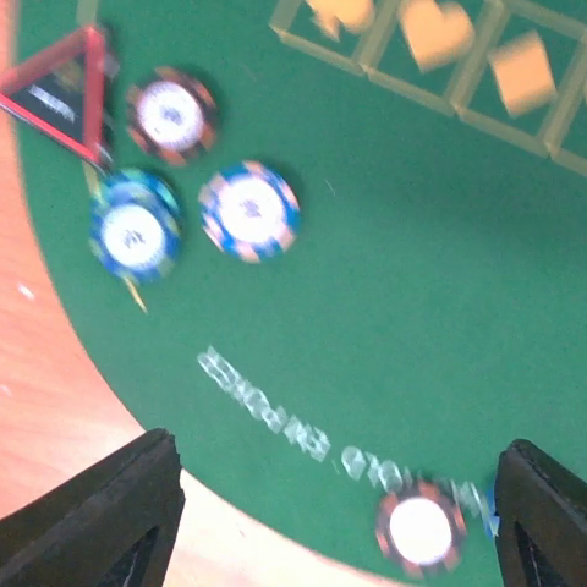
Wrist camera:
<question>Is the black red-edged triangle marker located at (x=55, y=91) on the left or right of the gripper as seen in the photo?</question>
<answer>left</answer>
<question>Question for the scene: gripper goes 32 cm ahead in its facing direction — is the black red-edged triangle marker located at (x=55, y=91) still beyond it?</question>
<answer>no</answer>
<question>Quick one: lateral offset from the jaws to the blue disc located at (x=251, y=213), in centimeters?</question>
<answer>left by 4</answer>
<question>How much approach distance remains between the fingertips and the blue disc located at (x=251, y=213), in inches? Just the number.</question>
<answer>5</answer>
